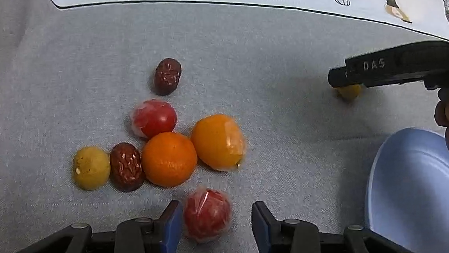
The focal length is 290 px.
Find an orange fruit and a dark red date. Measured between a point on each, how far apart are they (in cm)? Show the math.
Orange fruit: pixel (168, 157), depth ≈ 18.3 cm
Dark red date: pixel (168, 74), depth ≈ 23.3 cm
Gap in the image plane ≈ 6.5 cm
Depth gap = 23.3 - 18.3 = 5.0 cm
Straight-line distance = √(gap in the image plane² + depth gap²) = √(6.5² + 5.0²) = 8.2 cm
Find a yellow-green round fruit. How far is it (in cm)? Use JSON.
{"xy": [91, 164], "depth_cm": 17.2}
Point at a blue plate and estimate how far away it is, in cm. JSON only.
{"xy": [417, 205], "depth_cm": 21.7}
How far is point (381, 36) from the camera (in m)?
0.375
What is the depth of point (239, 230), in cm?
18.9
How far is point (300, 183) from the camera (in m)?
0.218
